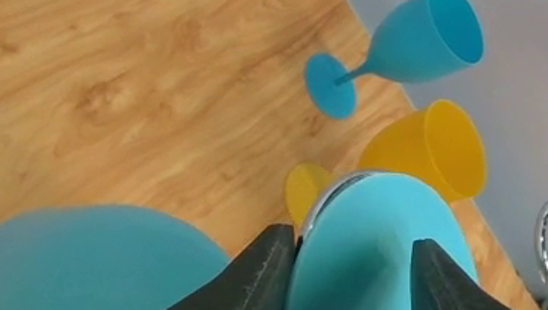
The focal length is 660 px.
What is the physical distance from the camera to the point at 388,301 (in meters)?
0.154

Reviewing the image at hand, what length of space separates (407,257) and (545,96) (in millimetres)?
674

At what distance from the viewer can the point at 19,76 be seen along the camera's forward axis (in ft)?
1.570

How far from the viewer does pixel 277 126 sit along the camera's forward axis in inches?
24.71

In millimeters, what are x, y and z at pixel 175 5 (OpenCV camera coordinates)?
(-85, -132, 592)

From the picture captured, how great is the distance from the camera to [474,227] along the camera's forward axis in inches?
31.35

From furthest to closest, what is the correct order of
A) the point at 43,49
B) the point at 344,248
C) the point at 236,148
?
the point at 236,148
the point at 43,49
the point at 344,248

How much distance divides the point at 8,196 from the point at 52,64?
0.106 m

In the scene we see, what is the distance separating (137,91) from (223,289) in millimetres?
454

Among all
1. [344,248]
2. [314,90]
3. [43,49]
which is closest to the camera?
[344,248]

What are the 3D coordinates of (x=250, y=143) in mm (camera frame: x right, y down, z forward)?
(-19, -10, 598)

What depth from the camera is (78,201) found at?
477 millimetres

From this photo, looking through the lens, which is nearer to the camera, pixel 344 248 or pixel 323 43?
pixel 344 248

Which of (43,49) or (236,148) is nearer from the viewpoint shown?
(43,49)

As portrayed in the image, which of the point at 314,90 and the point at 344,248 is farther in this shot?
the point at 314,90

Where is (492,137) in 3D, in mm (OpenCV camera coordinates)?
(285, -23, 830)

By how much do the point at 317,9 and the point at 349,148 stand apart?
0.527 feet

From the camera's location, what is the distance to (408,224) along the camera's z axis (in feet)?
0.544

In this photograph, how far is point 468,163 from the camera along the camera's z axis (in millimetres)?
537

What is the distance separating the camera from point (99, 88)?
518 mm

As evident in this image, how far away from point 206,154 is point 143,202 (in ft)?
0.251

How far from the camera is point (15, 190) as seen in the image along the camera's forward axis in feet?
1.487

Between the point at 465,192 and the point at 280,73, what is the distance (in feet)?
0.751
